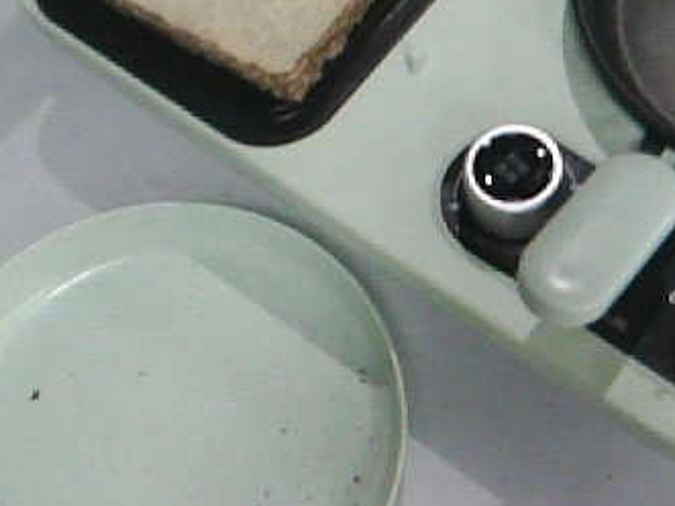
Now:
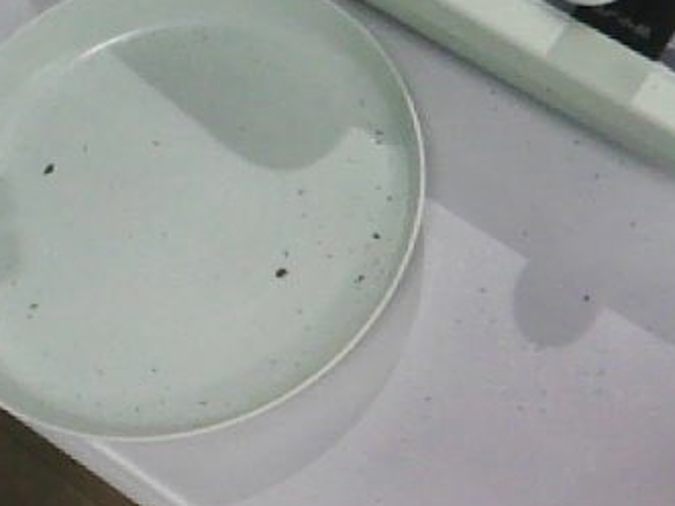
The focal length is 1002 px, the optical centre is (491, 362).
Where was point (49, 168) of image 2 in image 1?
[35, 394]
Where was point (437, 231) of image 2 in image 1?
[416, 473]
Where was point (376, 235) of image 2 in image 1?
[356, 479]
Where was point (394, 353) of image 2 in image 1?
out of view
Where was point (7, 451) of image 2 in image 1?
out of view
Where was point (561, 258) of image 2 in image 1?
out of view
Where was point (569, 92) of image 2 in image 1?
[547, 372]
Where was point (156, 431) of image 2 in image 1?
out of view
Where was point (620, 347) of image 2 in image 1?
out of view
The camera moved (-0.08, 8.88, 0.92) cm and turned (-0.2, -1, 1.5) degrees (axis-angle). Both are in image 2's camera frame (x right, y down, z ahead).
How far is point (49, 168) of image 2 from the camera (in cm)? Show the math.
Match in image 1: (35, 394)
Lens distortion: small
With the camera's turn undone = (35, 394) rotated by (0.2, 1, -1.5) degrees = (57, 402)
Parallax in y = 402 − 168 = 234 px
Pixels from centre = 402 − 362 = 40 px
Depth = (focal length × move down − pixels from centre × move ahead) / parallax = (1002 × 8.88 − 40 × 0.92) / 234 = (8897.76 − 36.8) / 234 = 8860.96 / 234 = 37.9 cm
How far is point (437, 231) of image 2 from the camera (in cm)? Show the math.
Match in image 1: (416, 473)
Lens distortion: small
With the camera's turn undone = (416, 473) rotated by (0.2, 1, -1.5) degrees = (436, 471)
Parallax in y = 471 − 231 = 240 px
Pixels from centre = 471 − 362 = 109 px
Depth = (focal length × move down − pixels from centre × move ahead) / parallax = (1002 × 8.88 − 109 × 0.92) / 240 = (8897.76 − 100.28) / 240 = 8797.48 / 240 = 36.7 cm
